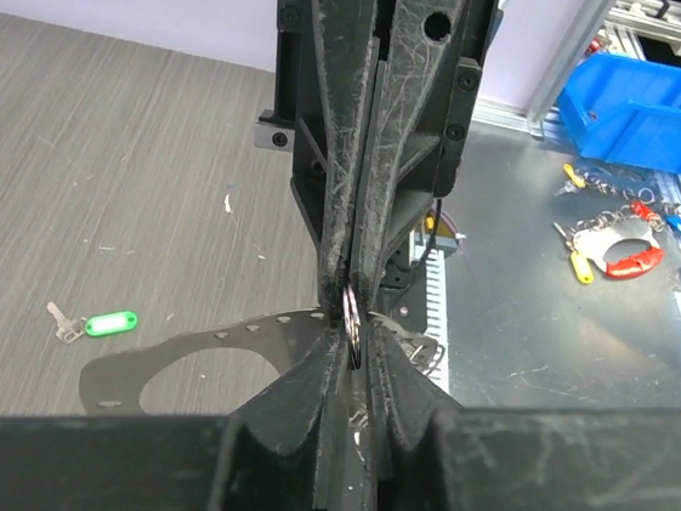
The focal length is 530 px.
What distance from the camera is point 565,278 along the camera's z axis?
68.6 cm

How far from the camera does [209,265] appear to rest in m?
0.61

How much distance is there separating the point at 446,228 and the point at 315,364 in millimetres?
615

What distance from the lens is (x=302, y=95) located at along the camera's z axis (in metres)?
0.18

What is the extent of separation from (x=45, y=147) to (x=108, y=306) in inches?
9.86

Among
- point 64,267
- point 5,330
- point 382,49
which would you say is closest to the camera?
point 382,49

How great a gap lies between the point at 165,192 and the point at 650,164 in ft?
2.47

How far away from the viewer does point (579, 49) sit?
77.5 centimetres

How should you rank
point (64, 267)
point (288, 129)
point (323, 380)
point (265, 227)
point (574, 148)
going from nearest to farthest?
point (323, 380) → point (288, 129) → point (64, 267) → point (265, 227) → point (574, 148)

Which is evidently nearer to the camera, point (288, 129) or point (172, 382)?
point (288, 129)

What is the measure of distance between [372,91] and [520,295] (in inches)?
22.30

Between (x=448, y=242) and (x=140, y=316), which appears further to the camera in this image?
(x=448, y=242)

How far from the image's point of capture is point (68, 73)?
0.75 meters

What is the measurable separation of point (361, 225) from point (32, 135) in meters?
0.68

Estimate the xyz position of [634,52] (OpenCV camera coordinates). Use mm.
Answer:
(633, -436, 1098)

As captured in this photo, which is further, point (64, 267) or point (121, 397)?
point (64, 267)

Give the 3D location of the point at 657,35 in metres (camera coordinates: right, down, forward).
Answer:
(0.724, -0.502, 1.163)

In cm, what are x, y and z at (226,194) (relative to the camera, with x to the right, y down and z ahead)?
(-14.3, -7.7, 67.2)

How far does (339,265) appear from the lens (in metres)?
0.13

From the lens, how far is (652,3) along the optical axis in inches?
46.96

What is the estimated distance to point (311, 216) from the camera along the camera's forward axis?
175mm

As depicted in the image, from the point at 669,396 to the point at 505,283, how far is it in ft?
0.77

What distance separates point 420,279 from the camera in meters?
0.64
